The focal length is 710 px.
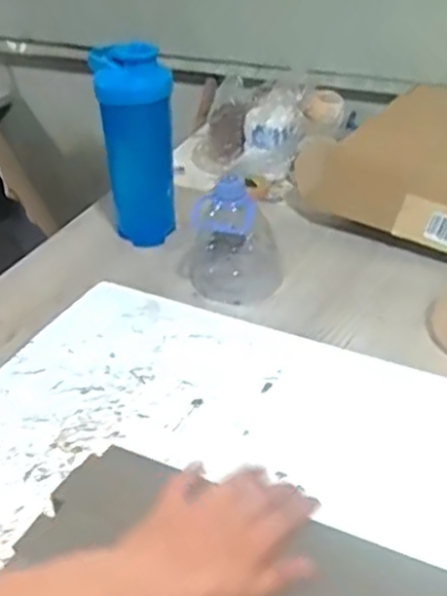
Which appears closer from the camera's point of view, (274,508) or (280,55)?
(274,508)

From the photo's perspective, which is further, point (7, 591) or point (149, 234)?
point (149, 234)

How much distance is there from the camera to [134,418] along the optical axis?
0.64m

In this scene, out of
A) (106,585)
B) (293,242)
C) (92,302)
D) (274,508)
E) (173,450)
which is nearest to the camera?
(106,585)

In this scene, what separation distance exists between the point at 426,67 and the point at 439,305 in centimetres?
89.5

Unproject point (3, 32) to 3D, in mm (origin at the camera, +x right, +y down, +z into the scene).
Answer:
(-443, -532, 1454)

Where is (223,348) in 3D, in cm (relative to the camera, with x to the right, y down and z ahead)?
(0.0, 5.1, 71.8)

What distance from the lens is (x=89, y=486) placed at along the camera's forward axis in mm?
490

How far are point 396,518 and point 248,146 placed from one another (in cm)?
61.9

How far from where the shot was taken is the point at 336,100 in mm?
1123

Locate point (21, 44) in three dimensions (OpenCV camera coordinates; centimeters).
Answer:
(-39.9, -50.0, 143.0)

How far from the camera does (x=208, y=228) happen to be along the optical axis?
31.28 inches

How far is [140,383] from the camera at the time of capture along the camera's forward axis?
2.218ft

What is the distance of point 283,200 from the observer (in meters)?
1.04

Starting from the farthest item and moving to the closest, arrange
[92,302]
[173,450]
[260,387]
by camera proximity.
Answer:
[92,302] → [260,387] → [173,450]

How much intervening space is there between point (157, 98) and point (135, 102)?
0.02 meters

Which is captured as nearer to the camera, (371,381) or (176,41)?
(371,381)

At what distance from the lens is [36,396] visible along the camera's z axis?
0.66m

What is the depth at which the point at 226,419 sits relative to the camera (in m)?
0.64

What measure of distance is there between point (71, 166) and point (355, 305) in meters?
0.97

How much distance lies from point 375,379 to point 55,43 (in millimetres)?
1112

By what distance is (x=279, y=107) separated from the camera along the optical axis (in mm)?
1012

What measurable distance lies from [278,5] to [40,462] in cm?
105.3
